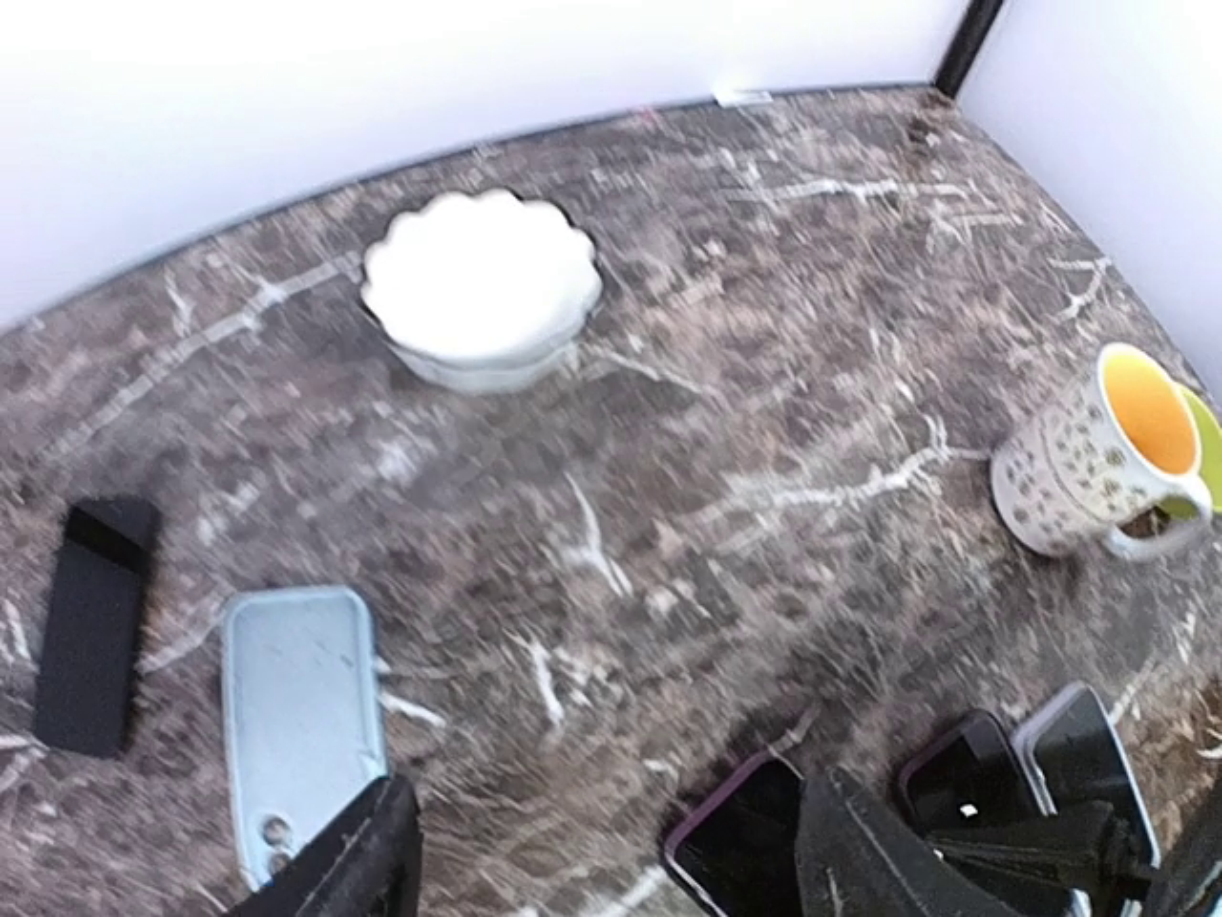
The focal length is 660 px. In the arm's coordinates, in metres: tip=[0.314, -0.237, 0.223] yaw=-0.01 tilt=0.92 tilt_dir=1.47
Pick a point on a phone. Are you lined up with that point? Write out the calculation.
Phone: pixel (728, 854)
Spot straight below the gripper: (558, 795)
Offset right in the picture ≈ 0.076 m
Offset up in the picture ≈ -0.031 m
Picture right, in the arm's axes = (cos(yaw), sin(yaw)) = (cos(-0.01), sin(-0.01)) = (1.000, -0.010)
Picture up, in the arm's axes = (-sin(yaw), cos(yaw)) = (0.010, 1.000)
Move = offset right × picture right + offset up × picture up = 0.076 × (1.000, -0.010) + (-0.031) × (0.010, 1.000) = (0.076, -0.032) m
Goal = tip + move = (0.314, -0.237) + (0.076, -0.032) = (0.390, -0.269) m
Distance to move = √(0.076² + (-0.032)²) = 0.082 m
Lined up (within 0.02 m)? 0.082 ≥ 0.02, so no
